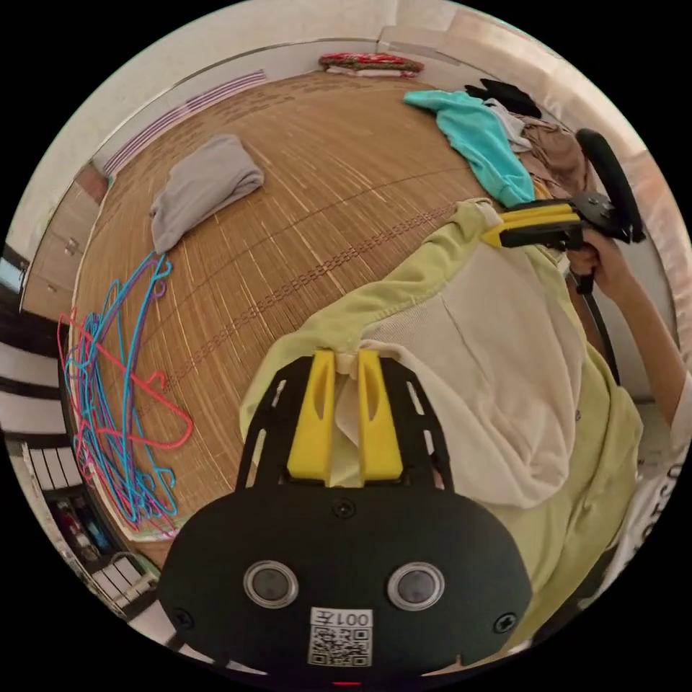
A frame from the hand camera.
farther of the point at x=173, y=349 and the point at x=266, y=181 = point at x=266, y=181
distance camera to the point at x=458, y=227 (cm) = 22.9
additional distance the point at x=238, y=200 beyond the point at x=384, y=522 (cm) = 22.0
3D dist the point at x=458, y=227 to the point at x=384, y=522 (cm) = 32.1
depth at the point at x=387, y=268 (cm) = 23.4
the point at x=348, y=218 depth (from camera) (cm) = 25.0
